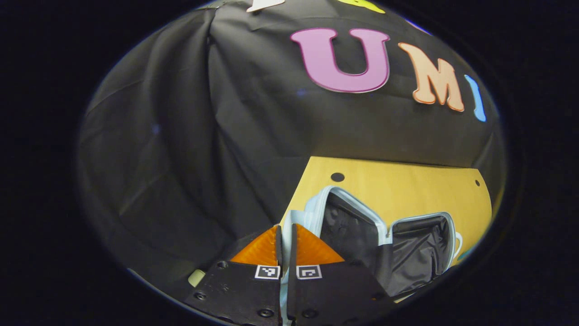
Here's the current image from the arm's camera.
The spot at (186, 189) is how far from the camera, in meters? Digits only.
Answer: 0.501
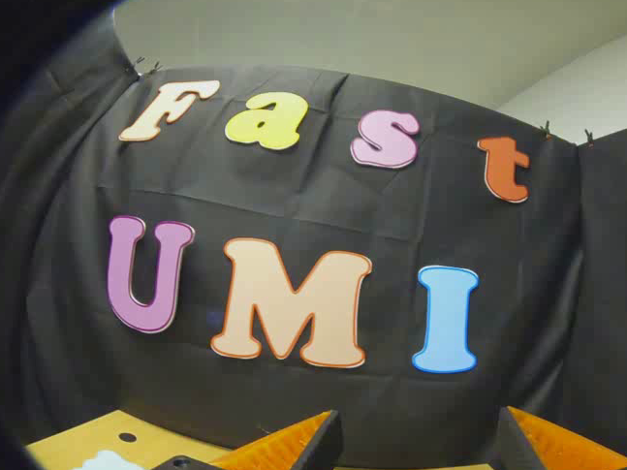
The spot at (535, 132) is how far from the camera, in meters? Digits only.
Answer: 0.696
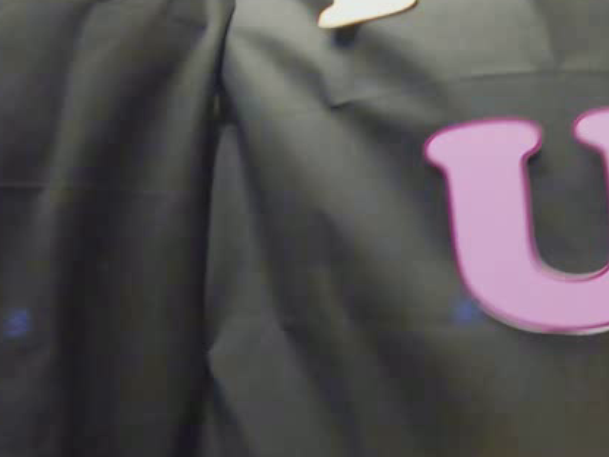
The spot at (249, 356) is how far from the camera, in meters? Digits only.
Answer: 0.711
